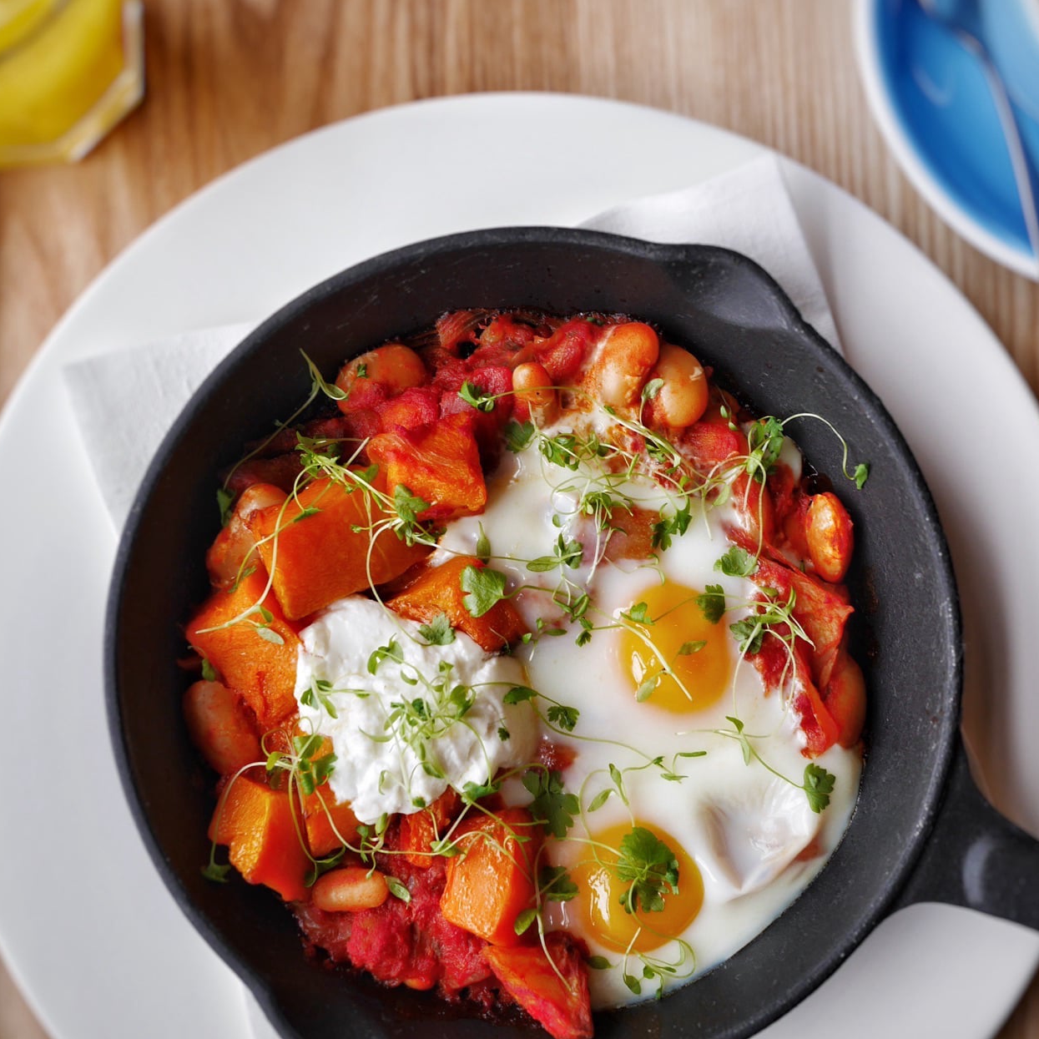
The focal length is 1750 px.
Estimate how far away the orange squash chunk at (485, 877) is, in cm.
38.7
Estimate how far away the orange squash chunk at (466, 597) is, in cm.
39.4
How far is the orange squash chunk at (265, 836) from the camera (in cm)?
39.2
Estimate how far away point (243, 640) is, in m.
0.397
